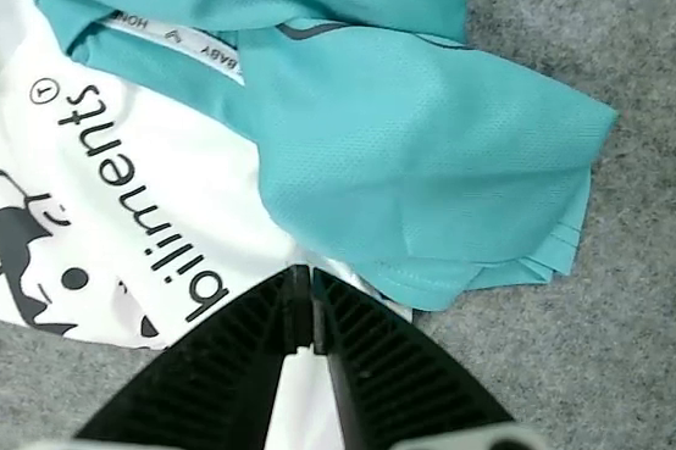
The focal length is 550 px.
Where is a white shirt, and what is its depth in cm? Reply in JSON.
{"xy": [16, 56], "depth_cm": 21.7}
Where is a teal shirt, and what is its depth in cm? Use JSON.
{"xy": [417, 149], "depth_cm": 17.7}
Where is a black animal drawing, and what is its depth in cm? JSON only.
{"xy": [11, 253], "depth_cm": 21.0}
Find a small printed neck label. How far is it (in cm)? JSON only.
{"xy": [182, 37], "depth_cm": 20.2}
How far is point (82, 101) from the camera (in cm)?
20.5
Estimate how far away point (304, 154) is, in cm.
17.5
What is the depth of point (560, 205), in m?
0.20
